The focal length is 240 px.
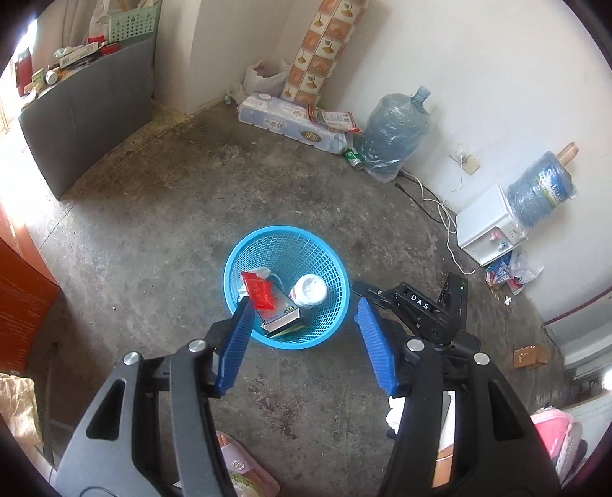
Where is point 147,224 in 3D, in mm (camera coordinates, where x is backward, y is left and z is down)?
(-589, 481, -56)

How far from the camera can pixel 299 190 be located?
0.854 meters

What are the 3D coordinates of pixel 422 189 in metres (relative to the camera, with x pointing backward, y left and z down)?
(-1.193, -0.645, -0.303)

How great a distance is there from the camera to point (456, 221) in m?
1.183

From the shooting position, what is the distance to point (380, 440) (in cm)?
51.6

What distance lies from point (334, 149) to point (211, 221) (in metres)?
0.645

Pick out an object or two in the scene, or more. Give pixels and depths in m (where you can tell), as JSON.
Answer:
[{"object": "blue mesh basket", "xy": [329, 268]}, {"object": "white dispenser", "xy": [490, 226], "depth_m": 0.909}, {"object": "wrapped water jug", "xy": [394, 134]}, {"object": "white bottle", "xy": [309, 291], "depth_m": 0.481}, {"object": "small box", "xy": [285, 319], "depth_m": 0.469}, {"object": "red packet", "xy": [261, 291], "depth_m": 0.524}]

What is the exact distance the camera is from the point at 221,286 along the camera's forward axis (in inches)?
23.48

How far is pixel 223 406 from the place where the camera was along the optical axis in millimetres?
450

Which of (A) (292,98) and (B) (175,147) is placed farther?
(A) (292,98)

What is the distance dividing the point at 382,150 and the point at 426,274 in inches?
22.52

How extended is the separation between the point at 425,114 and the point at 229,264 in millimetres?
950

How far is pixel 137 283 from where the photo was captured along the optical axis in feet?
1.666

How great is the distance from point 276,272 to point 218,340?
1.804 feet

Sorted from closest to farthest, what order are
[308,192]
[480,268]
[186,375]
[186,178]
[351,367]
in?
[186,375]
[351,367]
[186,178]
[308,192]
[480,268]

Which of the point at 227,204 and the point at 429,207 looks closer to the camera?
the point at 227,204

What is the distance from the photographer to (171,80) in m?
0.699

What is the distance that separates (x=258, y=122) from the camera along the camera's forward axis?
0.933 meters
